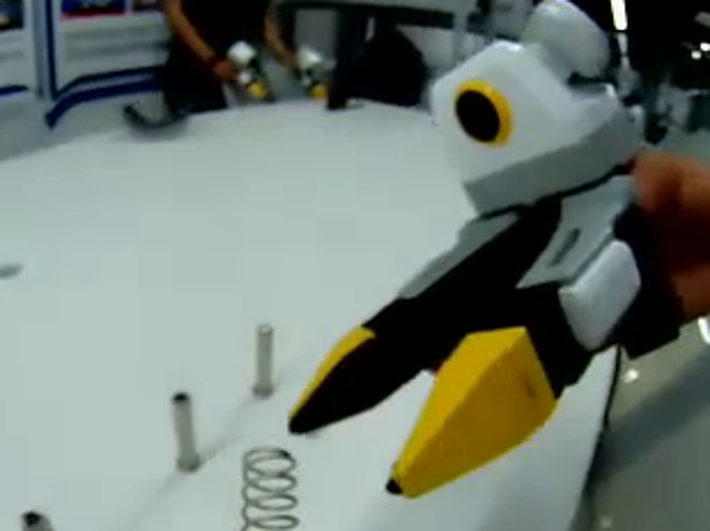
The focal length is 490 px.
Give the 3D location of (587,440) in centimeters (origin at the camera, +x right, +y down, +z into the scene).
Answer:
(19.4, 13.0, 34.6)

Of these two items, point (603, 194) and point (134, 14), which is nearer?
point (603, 194)

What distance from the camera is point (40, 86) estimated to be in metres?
1.835

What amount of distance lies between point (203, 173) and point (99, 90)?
5.941 feet

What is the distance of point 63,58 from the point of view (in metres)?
1.884

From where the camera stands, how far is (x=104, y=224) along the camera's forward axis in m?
0.593

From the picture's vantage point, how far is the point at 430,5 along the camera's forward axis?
2.145 metres

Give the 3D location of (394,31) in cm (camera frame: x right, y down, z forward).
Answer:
(25.1, -123.0, 236.3)

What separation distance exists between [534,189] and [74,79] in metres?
2.452

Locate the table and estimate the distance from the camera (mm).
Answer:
(136,221), 609 mm

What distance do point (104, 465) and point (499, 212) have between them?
0.272 meters

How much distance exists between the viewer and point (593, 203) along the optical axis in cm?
15.8

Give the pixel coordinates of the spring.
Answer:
(272, 513)

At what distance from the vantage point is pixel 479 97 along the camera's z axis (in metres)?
0.178

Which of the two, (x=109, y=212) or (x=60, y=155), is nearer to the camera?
(x=109, y=212)

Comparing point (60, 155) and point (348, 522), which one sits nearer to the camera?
point (348, 522)

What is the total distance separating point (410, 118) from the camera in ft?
5.307

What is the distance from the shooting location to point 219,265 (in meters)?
0.520

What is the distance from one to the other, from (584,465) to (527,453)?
2.00 inches
